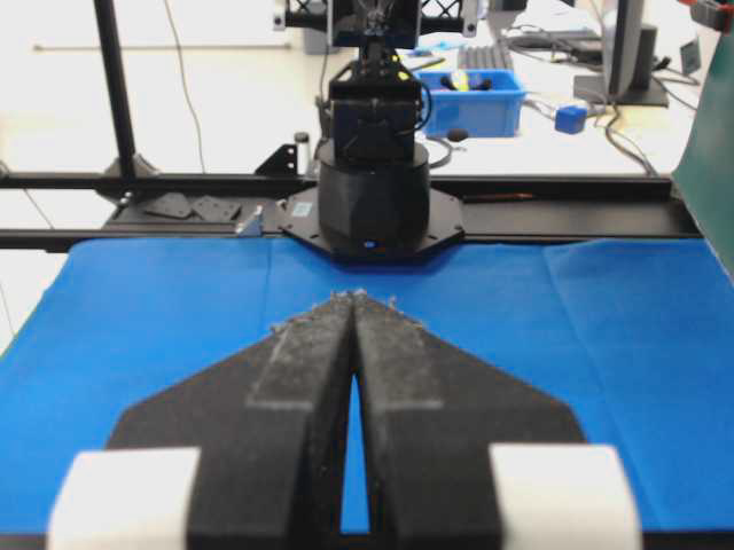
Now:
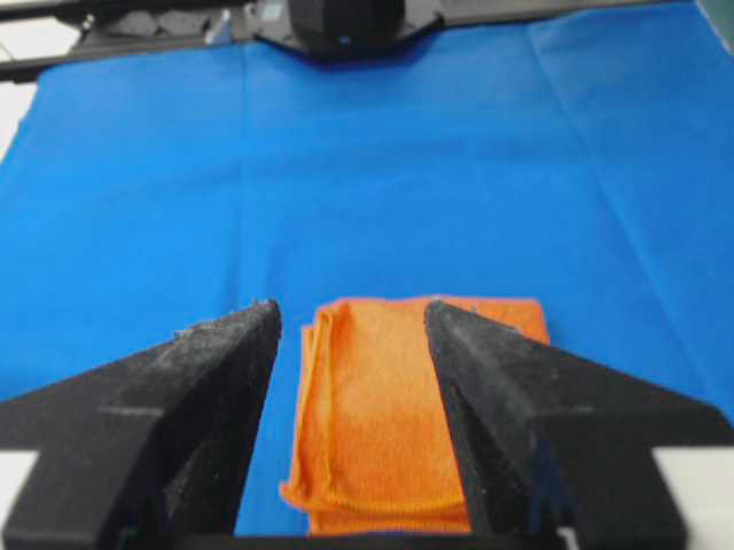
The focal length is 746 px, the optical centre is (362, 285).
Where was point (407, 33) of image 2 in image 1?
[428, 244]
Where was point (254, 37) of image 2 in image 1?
[282, 232]
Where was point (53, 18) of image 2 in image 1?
[93, 191]
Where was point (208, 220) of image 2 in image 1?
hidden
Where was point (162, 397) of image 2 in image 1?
on the gripper
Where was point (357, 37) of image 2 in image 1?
[381, 242]
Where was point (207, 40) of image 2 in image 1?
[237, 230]
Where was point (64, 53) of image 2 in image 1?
[100, 227]
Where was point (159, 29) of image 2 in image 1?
[193, 212]
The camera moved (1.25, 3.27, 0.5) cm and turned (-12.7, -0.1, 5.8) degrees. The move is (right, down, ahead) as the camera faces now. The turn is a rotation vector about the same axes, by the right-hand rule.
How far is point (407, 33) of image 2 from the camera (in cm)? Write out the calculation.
Same point in image 1: (428, 244)
Lens distortion: small
Corrected for the turn = (428, 244) rotated by (12.7, 0.1, -5.8) degrees = (419, 67)
Shift in y = 67 - 33 = 34 px
Pixels from centre = 67 - 285 = -218 px
Depth = (focal length * move down - pixels from centre * move ahead) / shift = (746 * 3.27 - (-218) * 0.5) / 34 = (2439.42 - (-109)) / 34 = 2548.42 / 34 = 75.0 cm
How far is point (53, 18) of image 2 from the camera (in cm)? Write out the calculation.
Same point in image 1: (93, 191)
Lens distortion: small
Corrected for the turn = (93, 191) rotated by (12.7, 0.1, -5.8) degrees = (64, 46)
Shift in y = 46 - 18 = 28 px
Pixels from centre = 46 - 285 = -239 px
Depth = (focal length * move down - pixels from centre * move ahead) / shift = (746 * 3.27 - (-239) * 0.5) / 28 = (2439.42 - (-119.5)) / 28 = 2558.92 / 28 = 91.4 cm
